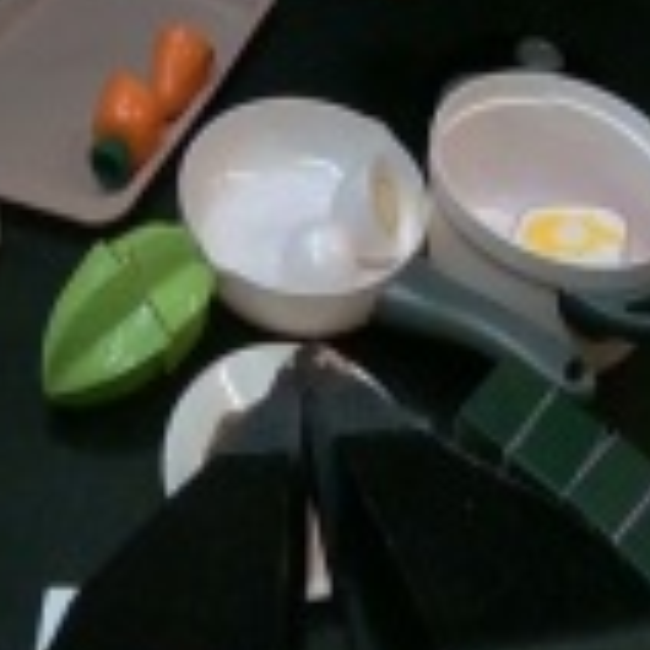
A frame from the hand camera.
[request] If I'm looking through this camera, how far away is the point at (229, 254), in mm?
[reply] roughly 437 millimeters
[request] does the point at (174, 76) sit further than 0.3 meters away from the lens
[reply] yes
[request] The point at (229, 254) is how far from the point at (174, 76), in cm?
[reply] roughly 10.7 centimeters
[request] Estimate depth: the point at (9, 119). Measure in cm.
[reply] roughly 50.9 centimeters
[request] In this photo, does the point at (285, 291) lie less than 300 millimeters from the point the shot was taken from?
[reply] no
